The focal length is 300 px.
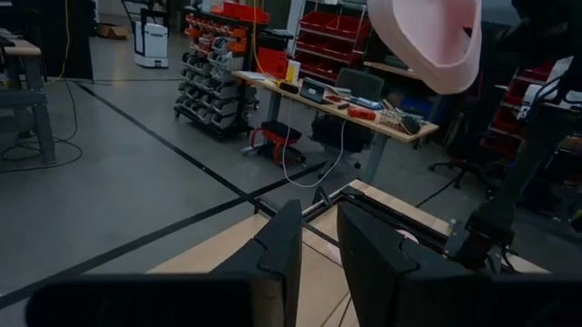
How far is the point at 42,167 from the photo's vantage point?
2.242 m

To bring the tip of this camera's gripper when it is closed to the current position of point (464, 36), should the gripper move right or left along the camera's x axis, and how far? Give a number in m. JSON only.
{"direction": "right", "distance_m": 0.189}

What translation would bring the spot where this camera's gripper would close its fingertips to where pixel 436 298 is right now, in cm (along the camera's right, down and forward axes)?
(1.2, 0.1, -6.4)

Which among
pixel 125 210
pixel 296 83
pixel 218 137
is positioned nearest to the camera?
pixel 125 210

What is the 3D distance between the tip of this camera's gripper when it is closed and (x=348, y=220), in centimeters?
2.2

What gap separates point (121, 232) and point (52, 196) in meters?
0.625

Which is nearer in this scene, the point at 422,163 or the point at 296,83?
the point at 296,83

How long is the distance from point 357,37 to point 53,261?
456.1 cm

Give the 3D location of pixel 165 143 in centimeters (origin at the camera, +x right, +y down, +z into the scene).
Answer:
(-130.2, -22.4, 298.9)

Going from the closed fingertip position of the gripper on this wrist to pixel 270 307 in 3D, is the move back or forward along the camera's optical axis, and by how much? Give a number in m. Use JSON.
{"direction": "back", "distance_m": 0.064}

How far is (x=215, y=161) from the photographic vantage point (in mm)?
2892

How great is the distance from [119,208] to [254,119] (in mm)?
1970

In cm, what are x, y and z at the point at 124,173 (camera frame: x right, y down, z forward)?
(-137.8, 6.5, 238.9)

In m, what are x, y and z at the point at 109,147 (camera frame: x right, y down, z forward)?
(-1.702, -0.171, 2.713)

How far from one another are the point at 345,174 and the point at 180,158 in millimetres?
1663

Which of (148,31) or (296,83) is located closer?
(296,83)

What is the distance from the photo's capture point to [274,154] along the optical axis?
3.055 m

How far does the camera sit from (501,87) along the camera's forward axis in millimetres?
3510

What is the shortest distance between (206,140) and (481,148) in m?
3.366

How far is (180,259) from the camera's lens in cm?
39.2

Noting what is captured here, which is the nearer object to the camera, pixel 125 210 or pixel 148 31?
pixel 125 210

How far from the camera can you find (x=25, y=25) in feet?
10.705

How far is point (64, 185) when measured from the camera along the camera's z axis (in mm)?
2108

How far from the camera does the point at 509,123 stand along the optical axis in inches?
137.31

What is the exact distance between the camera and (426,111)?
4.236 m

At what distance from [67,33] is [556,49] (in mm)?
4820

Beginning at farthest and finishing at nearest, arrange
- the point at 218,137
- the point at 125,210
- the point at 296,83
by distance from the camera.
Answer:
the point at 218,137
the point at 296,83
the point at 125,210
